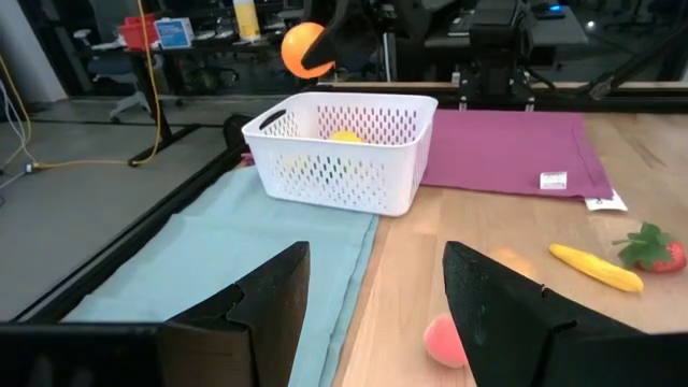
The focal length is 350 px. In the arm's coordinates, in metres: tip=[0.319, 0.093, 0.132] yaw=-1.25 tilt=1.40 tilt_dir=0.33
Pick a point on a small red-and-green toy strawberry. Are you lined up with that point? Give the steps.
Small red-and-green toy strawberry: pixel (653, 253)
Going straight down, the gripper lands: below the picture
Offset right in the picture ≈ 0.215 m
Offset up in the picture ≈ 0.121 m
Picture right, in the arm's axes = (cos(yaw), sin(yaw)) = (cos(-1.25), sin(-1.25)) = (0.315, -0.949)
Picture up, in the arm's axes = (-sin(yaw), cos(yaw)) = (0.949, 0.315)
Move = offset right * picture right + offset up * picture up = 0.215 * (0.315, -0.949) + 0.121 * (0.949, 0.315) = (0.183, -0.166) m
Target = tip + move = (0.319, 0.093) + (0.183, -0.166) = (0.502, -0.073) m
Distance to move = sqrt(0.183^2 + (-0.166)^2) = 0.247 m
Lined up (within 0.02 m)? 0.247 >= 0.02, so no
